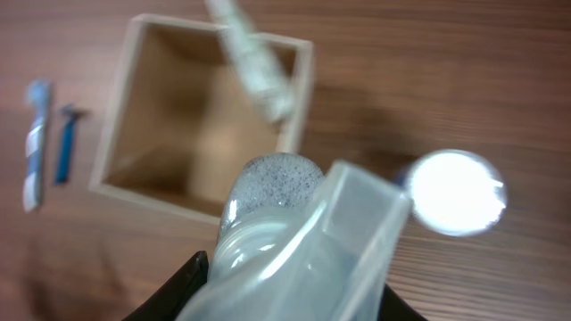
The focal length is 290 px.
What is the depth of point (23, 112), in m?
0.435
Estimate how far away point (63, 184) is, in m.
0.417
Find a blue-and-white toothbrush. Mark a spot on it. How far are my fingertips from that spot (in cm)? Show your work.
Where the fingertips would meet: pixel (282, 265), depth ≈ 9.5 cm
Blue-and-white toothbrush: pixel (38, 94), depth ≈ 43.3 cm
Forward = object depth - fingertip depth = 43.3 - 9.5 = 33.8 cm
Right of the fingertips ≈ -36.9 cm
Down from the fingertips ≈ -13.3 cm
Straight-line distance = √(forward² + right² + down²) = √(33.8² + (-36.9)² + (-13.3)²) = 51.8 cm
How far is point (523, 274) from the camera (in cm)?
32.8
